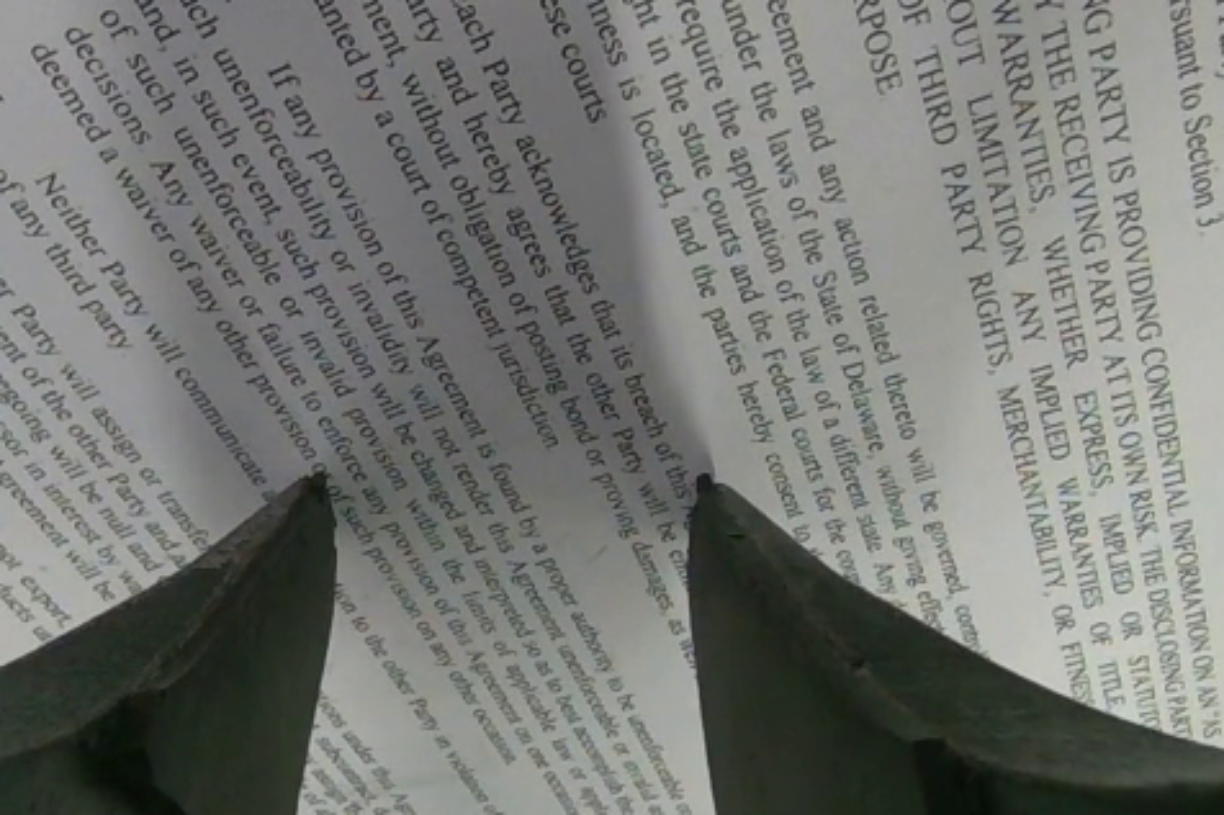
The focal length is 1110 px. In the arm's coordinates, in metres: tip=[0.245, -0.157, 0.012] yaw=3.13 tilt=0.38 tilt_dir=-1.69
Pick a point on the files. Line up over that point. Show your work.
Files: pixel (183, 134)
Spot straight below the gripper: (511, 504)
Offset right in the picture ≈ -0.036 m
Offset up in the picture ≈ 0.053 m
Picture right, in the arm's axes = (cos(yaw), sin(yaw)) = (cos(3.13), sin(3.13)) = (-1.000, 0.012)
Picture up, in the arm's axes = (-sin(yaw), cos(yaw)) = (-0.012, -1.000)
Move = offset right × picture right + offset up × picture up = -0.036 × (-1.000, 0.012) + 0.053 × (-0.012, -1.000) = (0.035, -0.053) m
New position = tip + move = (0.245, -0.157) + (0.035, -0.053) = (0.280, -0.210) m
Distance to move = √(0.035² + (-0.053)²) = 0.064 m
Lined up before moving (within 0.02 m)? 0.064 ≥ 0.02, so no
